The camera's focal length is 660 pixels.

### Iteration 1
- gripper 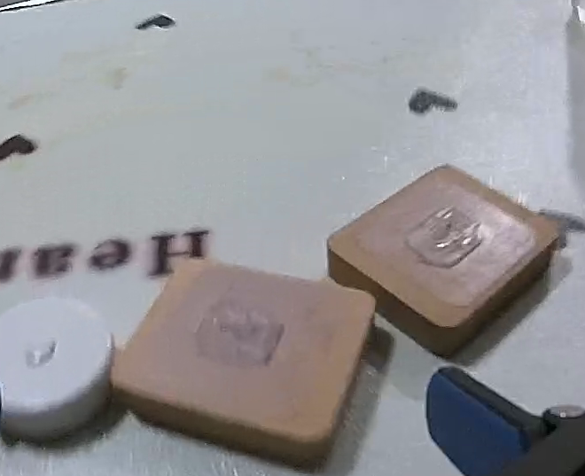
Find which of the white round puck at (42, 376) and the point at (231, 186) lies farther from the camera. point at (231, 186)
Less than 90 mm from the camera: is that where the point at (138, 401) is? no
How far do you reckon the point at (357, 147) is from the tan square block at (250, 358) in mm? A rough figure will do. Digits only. 150
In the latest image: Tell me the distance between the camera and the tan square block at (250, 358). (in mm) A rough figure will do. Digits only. 212

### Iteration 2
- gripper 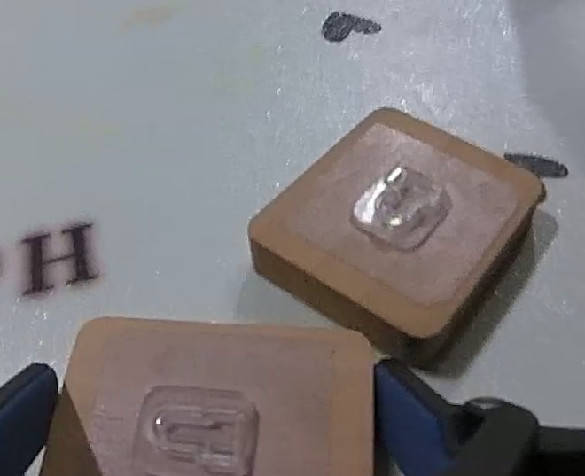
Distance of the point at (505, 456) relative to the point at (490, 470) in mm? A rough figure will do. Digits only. 4
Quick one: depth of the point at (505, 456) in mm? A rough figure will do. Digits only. 80
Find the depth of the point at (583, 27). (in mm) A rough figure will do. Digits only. 292
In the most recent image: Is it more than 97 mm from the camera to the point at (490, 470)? no
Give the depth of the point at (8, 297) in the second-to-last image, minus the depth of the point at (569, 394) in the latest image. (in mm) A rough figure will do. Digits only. 93
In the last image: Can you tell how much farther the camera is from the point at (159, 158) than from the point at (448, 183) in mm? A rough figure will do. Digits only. 37
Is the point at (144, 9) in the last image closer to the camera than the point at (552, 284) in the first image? no
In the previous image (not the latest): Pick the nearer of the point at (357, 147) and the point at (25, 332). point at (25, 332)
